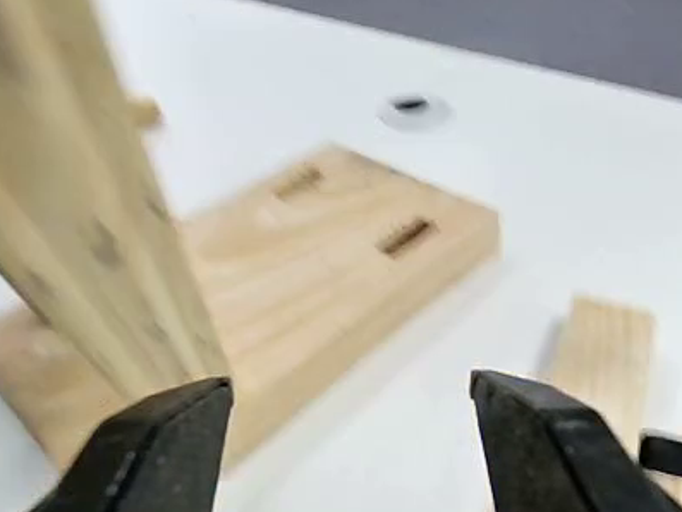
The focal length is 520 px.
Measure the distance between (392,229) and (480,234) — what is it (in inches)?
1.73

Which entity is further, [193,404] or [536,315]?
[536,315]

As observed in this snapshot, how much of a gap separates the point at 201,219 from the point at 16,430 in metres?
0.133

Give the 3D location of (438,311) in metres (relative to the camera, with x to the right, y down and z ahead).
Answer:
(0.046, 0.027, 0.243)

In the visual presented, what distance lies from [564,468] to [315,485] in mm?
143

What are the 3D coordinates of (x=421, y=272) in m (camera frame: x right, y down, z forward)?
(0.038, 0.008, 0.242)

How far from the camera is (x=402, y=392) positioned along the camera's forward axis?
0.211 metres

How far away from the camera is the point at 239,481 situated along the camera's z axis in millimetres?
190

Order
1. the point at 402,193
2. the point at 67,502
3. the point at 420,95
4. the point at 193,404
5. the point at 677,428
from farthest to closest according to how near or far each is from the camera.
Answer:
the point at 420,95, the point at 402,193, the point at 677,428, the point at 193,404, the point at 67,502

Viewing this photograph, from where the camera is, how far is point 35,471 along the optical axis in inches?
7.97

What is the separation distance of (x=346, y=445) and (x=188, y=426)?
0.128m

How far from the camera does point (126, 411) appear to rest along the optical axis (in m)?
0.077

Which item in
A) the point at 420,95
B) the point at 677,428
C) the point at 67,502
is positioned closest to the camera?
the point at 67,502

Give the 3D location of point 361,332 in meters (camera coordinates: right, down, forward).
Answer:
(0.009, 0.034, 0.225)

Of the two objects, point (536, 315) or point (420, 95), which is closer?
point (536, 315)

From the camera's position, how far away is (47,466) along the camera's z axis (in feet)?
0.669

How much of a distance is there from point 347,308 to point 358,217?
0.214 feet

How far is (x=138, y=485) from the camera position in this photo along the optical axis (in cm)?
6.2

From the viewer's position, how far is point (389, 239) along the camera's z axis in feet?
0.854

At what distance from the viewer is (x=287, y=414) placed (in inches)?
8.15

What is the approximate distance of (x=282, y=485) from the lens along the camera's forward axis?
0.610 ft

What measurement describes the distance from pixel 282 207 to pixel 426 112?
0.513ft

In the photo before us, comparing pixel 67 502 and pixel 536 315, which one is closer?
pixel 67 502
